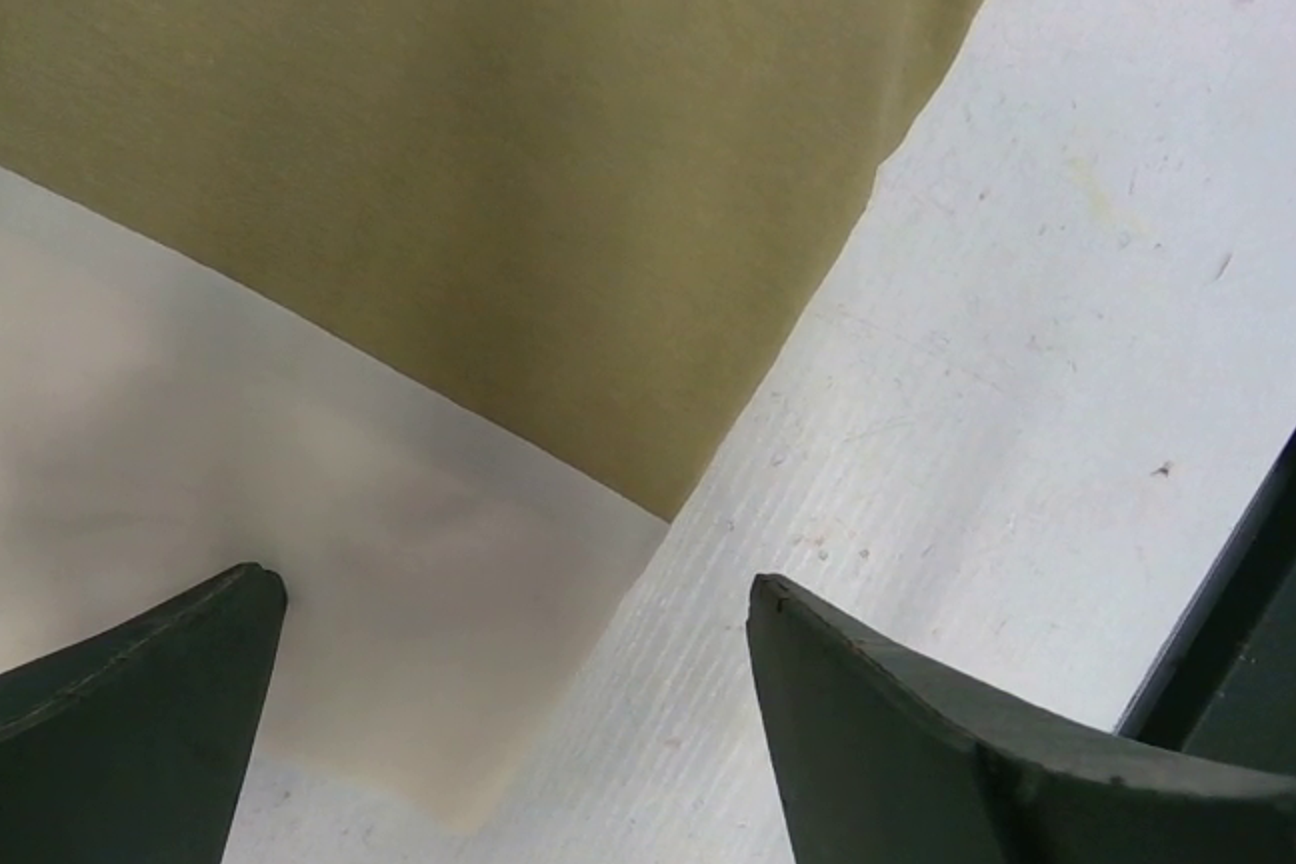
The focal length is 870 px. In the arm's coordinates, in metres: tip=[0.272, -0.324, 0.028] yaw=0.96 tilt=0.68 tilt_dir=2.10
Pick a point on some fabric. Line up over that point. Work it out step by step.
Fabric: at (517, 209)
Where the gripper would land: (487, 559)
Gap right in the picture ~ 0.005 m
Gap up in the picture ~ 0.063 m
Picture right, in the arm's axes = (cos(yaw), sin(yaw)) = (cos(0.96), sin(0.96)) = (0.574, 0.819)
Picture up, in the arm's axes = (-sin(yaw), cos(yaw)) = (-0.819, 0.574)
Move = gap right * picture right + gap up * picture up = 0.005 * (0.574, 0.819) + 0.063 * (-0.819, 0.574) = (-0.049, 0.040) m
New position = tip + move = (0.272, -0.324) + (-0.049, 0.040) = (0.223, -0.284) m
Length of the move = sqrt((-0.049)**2 + 0.040**2) = 0.063 m
Lined up already (within 0.02 m)? 0.063 >= 0.02, so no
